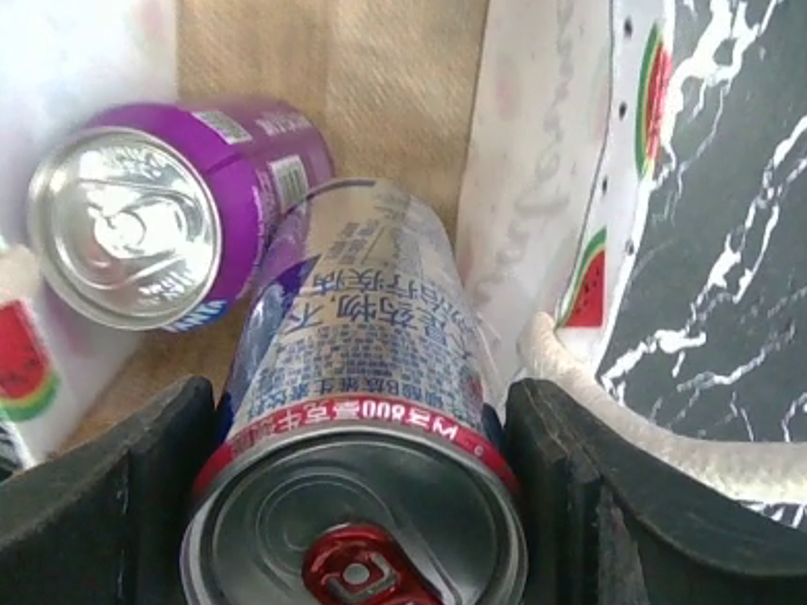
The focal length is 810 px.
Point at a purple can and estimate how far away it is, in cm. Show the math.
Location: (157, 205)
Edges: (180, 108), (180, 329)
Apparent size = 329 - 108 = 221 px
Real size ≈ 6.0 cm
Distance from the camera = focal length · real size / apparent size = 810 · 6.0 / 221 = 22.0 cm
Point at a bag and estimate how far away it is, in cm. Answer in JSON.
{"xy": [333, 3], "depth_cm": 29.9}
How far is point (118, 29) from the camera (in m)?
0.259
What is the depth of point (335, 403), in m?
0.112
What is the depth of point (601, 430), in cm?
11.3
